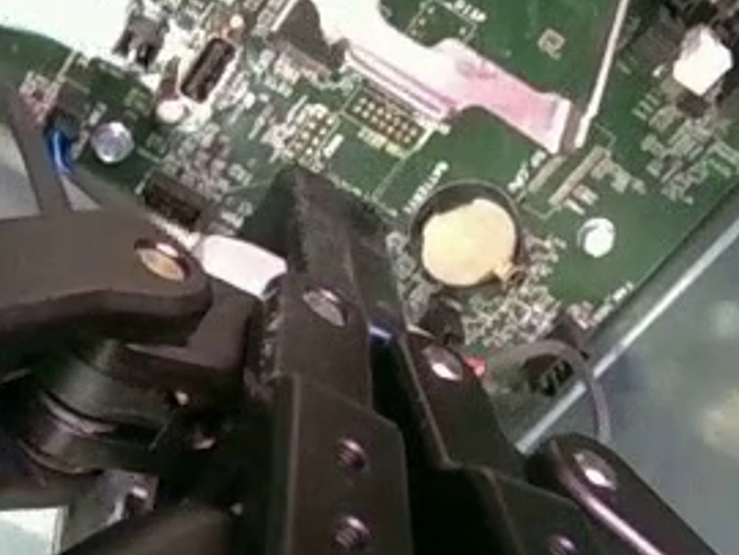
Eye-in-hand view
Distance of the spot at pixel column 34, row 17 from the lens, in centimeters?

20.0

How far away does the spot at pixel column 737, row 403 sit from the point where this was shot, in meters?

0.222

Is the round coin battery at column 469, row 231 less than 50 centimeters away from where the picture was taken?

yes

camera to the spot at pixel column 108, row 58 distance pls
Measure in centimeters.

20.5

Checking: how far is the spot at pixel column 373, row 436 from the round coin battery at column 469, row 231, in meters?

0.129

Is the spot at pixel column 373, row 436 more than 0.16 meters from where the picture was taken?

no

